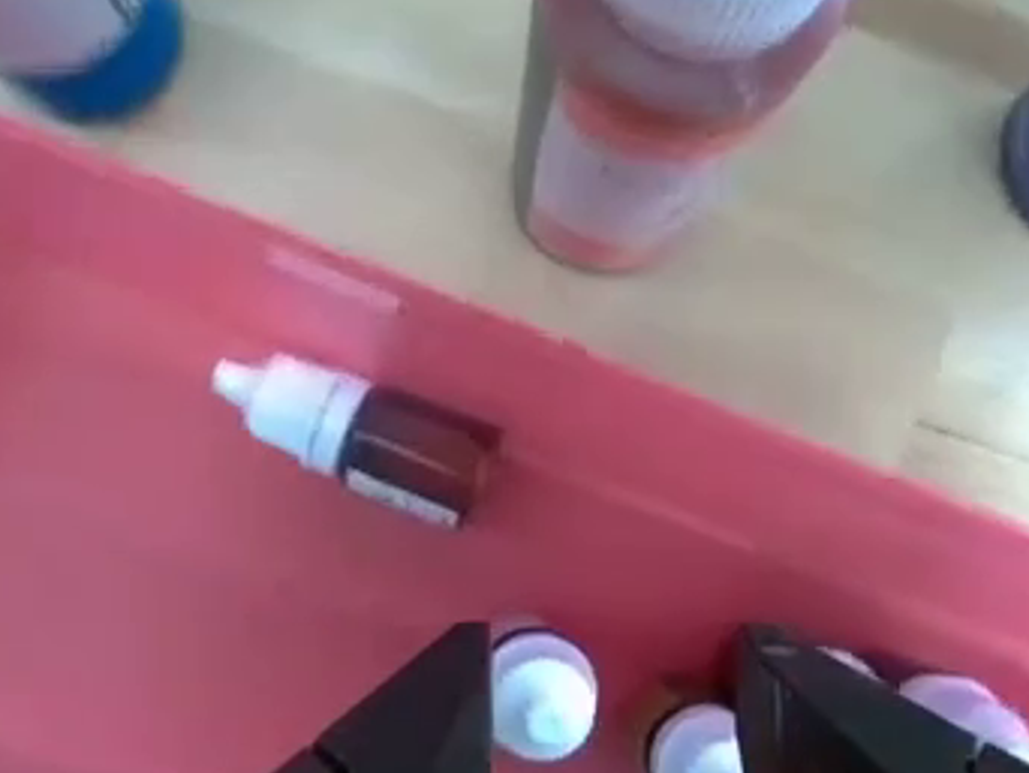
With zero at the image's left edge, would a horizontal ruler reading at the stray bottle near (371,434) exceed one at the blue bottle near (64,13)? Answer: Yes
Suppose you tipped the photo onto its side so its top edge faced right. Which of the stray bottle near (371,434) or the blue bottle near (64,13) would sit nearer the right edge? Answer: The blue bottle
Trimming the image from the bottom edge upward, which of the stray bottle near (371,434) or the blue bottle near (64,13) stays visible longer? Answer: The blue bottle
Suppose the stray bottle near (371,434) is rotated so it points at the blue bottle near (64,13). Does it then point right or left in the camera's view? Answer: Left
